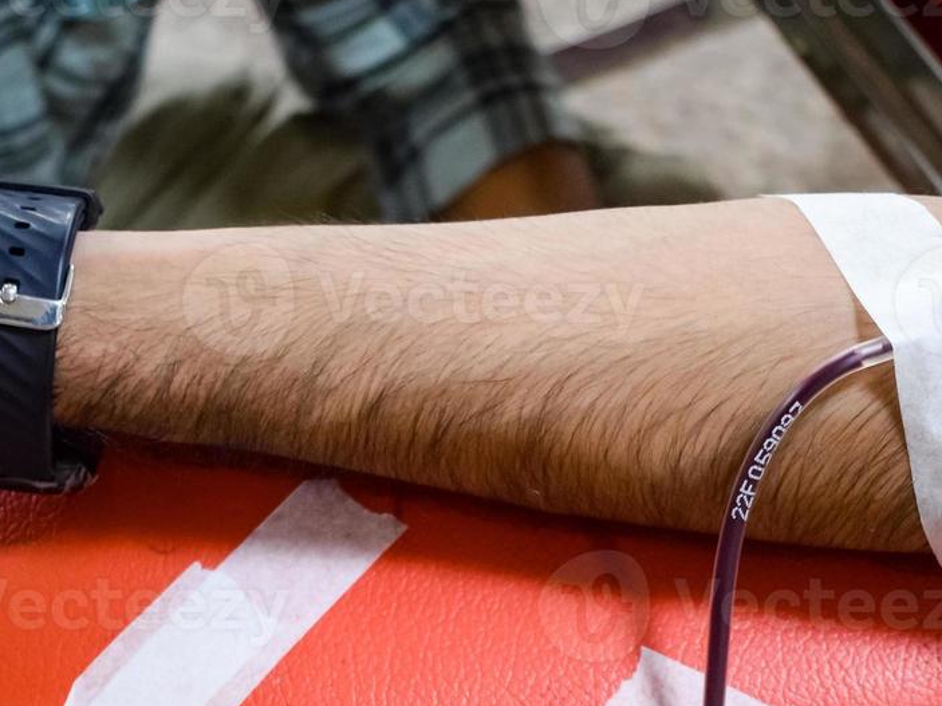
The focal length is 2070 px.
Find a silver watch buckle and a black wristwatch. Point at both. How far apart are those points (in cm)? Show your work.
Silver watch buckle: at (7, 302), depth ~ 47.9 cm
Black wristwatch: at (15, 344), depth ~ 48.0 cm
Offset in the image plane ~ 1.0 cm
Depth offset = 48.0 - 47.9 = 0.1 cm
Distance = sqrt(offset in the image plane**2 + depth offset**2) = sqrt(1.0**2 + 0.1**2) = 1.0 cm
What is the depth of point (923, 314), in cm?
46.8
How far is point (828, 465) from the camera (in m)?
0.47
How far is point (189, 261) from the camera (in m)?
0.50
